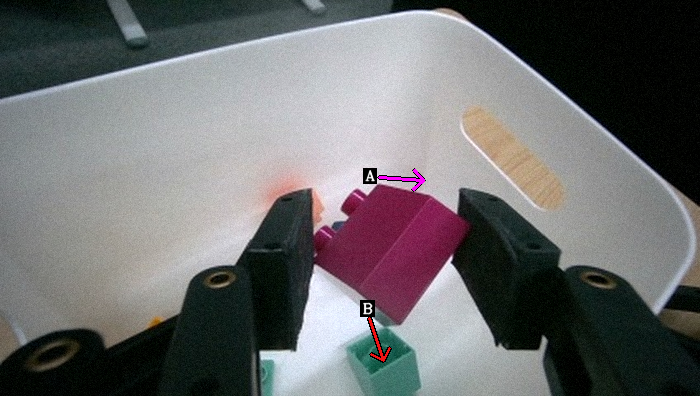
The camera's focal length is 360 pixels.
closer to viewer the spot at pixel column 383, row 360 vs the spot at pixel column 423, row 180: spot at pixel column 383, row 360
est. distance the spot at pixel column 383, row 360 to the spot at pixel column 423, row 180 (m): 0.146
